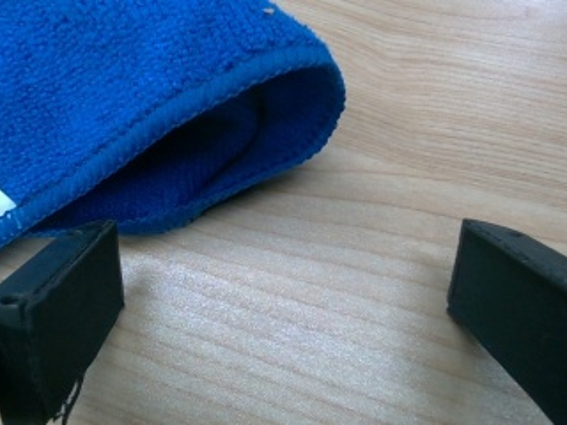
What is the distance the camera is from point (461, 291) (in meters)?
0.086

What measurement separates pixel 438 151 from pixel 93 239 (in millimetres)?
105

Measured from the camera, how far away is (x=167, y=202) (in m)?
0.106

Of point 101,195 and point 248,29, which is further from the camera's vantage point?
point 101,195

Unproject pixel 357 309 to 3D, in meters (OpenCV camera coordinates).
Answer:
(0.019, 0.025, 0.101)

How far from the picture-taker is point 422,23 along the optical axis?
0.156 metres

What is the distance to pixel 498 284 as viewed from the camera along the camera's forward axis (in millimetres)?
74

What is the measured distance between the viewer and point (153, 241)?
0.348 ft

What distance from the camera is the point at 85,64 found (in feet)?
0.301

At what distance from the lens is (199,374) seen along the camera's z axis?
9.1 cm

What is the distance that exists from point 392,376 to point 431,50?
11.7 centimetres

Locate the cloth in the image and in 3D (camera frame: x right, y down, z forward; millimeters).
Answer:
(98, 98), at (-45, -28, 90)

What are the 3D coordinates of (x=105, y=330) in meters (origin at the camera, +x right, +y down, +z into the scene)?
(-0.036, 0.024, 0.075)

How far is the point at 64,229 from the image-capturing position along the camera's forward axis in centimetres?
9.0

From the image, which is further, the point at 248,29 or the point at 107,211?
the point at 107,211

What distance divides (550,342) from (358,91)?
0.097m
